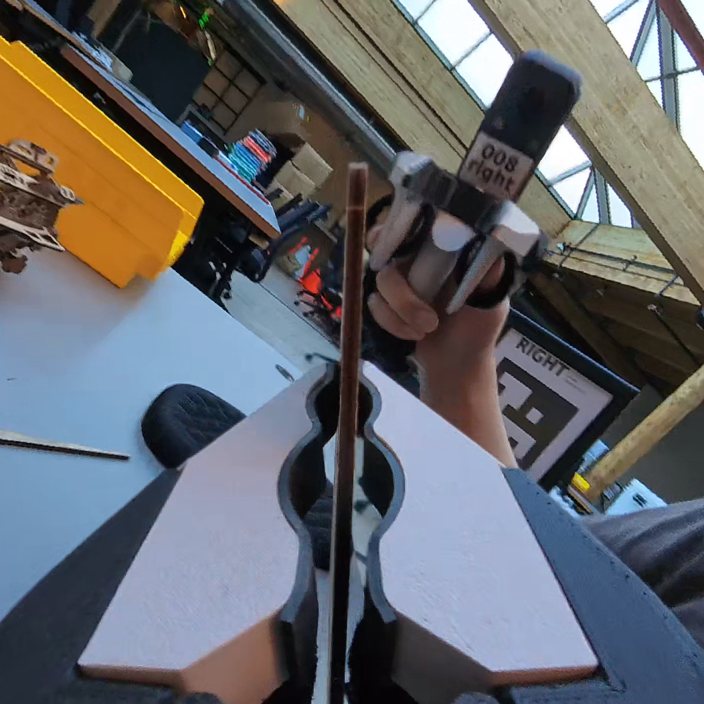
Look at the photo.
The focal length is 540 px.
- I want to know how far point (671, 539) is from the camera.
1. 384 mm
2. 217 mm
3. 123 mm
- 1
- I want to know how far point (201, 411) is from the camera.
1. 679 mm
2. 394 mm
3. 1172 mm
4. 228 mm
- 2
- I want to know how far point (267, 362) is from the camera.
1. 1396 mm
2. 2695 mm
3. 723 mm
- 3
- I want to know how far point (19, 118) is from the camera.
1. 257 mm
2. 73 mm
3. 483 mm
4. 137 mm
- 3
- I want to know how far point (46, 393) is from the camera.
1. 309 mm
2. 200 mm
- 1
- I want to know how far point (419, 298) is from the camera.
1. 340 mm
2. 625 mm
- 1
